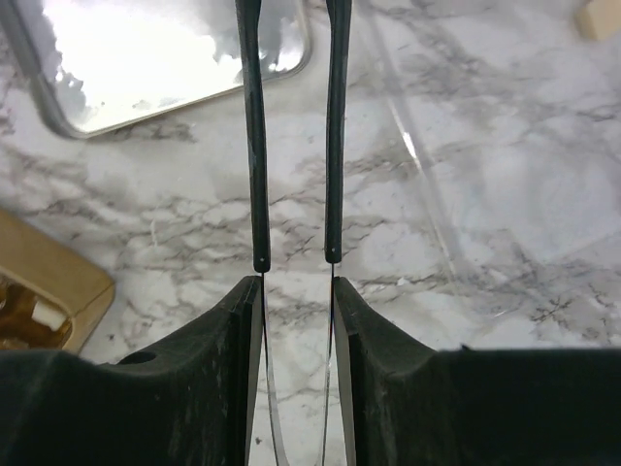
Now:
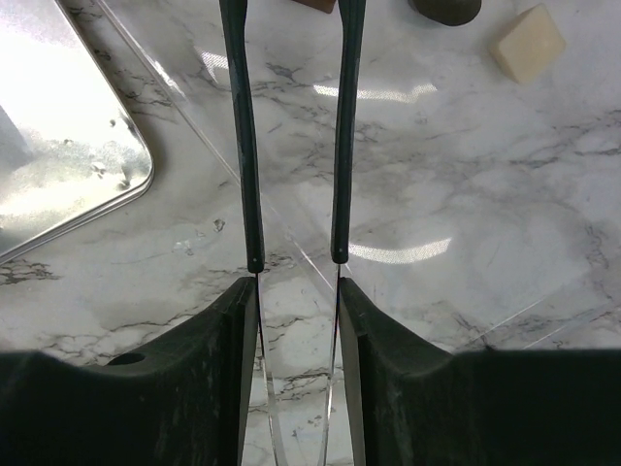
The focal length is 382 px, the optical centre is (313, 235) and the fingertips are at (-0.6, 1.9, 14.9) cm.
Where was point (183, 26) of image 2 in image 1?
out of view
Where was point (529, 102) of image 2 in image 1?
[598, 64]
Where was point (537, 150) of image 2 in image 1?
[599, 107]
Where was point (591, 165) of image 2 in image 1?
out of view
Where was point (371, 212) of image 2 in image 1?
[463, 133]
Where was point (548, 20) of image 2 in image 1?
out of view
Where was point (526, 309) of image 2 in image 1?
[575, 251]
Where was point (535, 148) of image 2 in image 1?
[598, 104]
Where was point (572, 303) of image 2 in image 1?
[614, 254]
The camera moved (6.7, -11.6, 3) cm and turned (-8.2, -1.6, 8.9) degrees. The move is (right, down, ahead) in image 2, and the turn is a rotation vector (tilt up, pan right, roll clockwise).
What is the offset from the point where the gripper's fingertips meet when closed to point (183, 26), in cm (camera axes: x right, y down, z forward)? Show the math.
Match in image 1: out of view, so can't triangulate
Depth by eye ≈ 18.5 cm
Right of the camera ≈ -6.4 cm
Down from the camera ≈ -10.3 cm
From the fingertips = (right, down, depth) - fingertips = (-6.4, -10.3, 18.5) - (-0.6, 1.9, 14.9) = (-5.8, -12.2, 3.6) cm
Between the fingers? no
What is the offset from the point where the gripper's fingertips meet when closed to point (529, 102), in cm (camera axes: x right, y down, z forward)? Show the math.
Match in image 1: (598, 64)
Lens distortion: small
Without the rotation = (598, 64) rotated by (8.2, 1.6, -8.9) degrees = (604, -61)
Shift in y = -61 - 102 = -163 px
Pixels from centre = -61 - 235 = -296 px
Depth = (focal length × move down - pixels from centre × move ahead) / shift = (382 × (-11.6) - (-296) × 3) / (-163) = (-4431.2 - (-888)) / (-163) = -3543.2 / (-163) = 21.7 cm
Right of the camera ≈ 12.4 cm
Down from the camera ≈ -7.7 cm
From the fingertips = (right, down, depth) - fingertips = (12.4, -7.7, 21.7) - (-0.6, 1.9, 14.9) = (13.0, -9.6, 6.8) cm
Between the fingers? no
